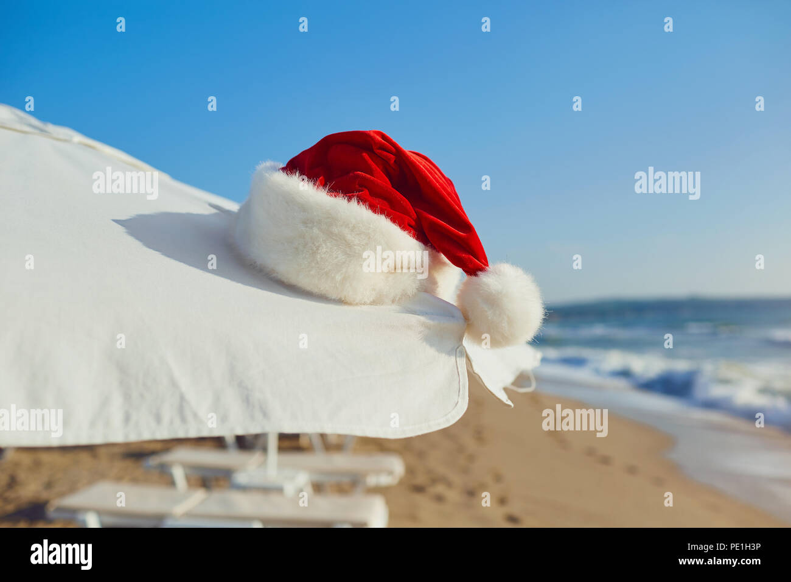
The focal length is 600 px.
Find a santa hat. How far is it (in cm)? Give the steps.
Location: (380, 219)
Edge pixels: (252, 179), (542, 305)
Size in the image = sqrt((542 - 252)^2 + (305 - 179)^2) = 316 px
Physical size ≈ 38.0 cm
Depth = focal length * physical size / size in the image = 600 * 38.0 / 316 = 72.2 cm
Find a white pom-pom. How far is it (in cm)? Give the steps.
Location: (501, 305)
Edge pixels: (461, 287), (540, 323)
Size in the image = sqrt((540 - 461)^2 + (323 - 287)^2) = 87 px
Physical size ≈ 10.2 cm
Depth = focal length * physical size / size in the image = 600 * 10.2 / 87 = 70.3 cm
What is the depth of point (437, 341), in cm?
67.4
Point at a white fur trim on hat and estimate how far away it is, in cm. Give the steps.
Location: (326, 241)
Edge pixels: (242, 204), (445, 287)
Size in the image = sqrt((445 - 242)^2 + (287 - 204)^2) = 219 px
Physical size ≈ 25.6 cm
Depth = focal length * physical size / size in the image = 600 * 25.6 / 219 = 70.1 cm
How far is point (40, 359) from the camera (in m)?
0.528
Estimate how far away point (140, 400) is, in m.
0.550
